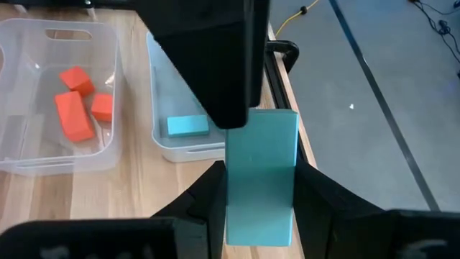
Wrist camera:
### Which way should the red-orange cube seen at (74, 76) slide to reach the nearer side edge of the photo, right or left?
left

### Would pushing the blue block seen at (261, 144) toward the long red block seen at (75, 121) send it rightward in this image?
no

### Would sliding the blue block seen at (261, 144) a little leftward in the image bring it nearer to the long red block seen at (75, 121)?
yes

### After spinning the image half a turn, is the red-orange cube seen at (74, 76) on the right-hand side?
yes

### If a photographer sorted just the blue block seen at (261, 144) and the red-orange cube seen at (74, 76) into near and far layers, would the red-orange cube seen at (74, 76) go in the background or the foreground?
the background

